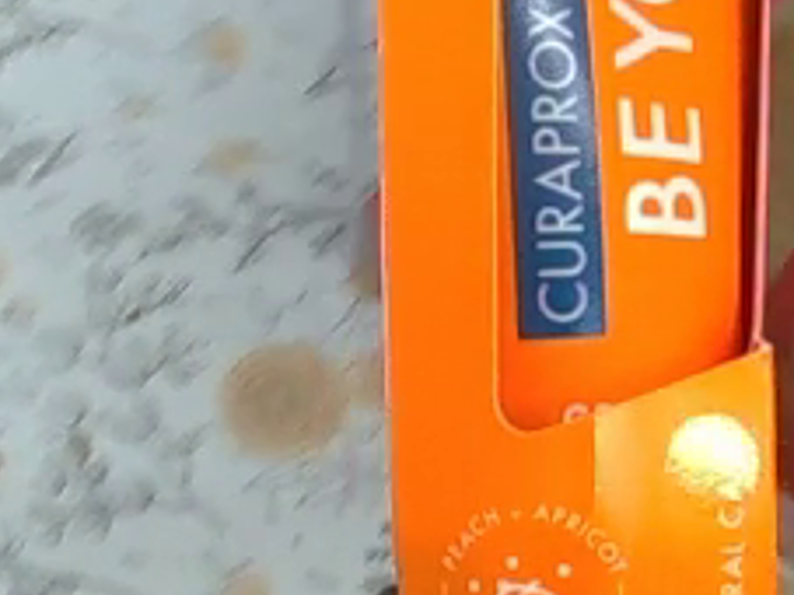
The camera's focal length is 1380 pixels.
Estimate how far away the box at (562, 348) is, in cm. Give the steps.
Physical size: about 3.4 cm
Edges: (390, 348), (760, 348)
Size in pixels = 760 - 390 = 370 px
Distance from the camera = focal length * physical size / size in pixels = 1380 * 3.4 / 370 = 12.7 cm
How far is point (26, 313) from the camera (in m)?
0.445
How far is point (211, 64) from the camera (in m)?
0.483
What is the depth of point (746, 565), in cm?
12.1
